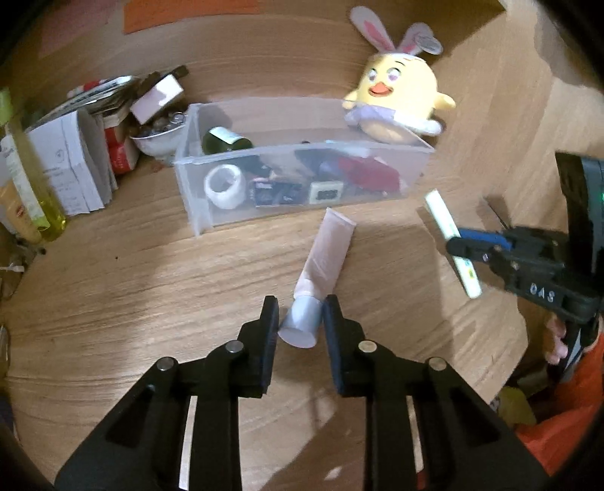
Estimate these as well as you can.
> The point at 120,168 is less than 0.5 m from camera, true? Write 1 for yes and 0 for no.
1
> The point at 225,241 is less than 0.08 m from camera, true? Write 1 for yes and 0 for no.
0
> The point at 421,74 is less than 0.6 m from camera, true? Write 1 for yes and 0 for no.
1
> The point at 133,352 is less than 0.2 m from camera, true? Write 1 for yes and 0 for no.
1
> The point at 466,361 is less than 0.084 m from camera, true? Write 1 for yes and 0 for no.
0
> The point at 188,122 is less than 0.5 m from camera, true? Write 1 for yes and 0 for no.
1
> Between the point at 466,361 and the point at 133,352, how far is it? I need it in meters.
I get 0.259 m.
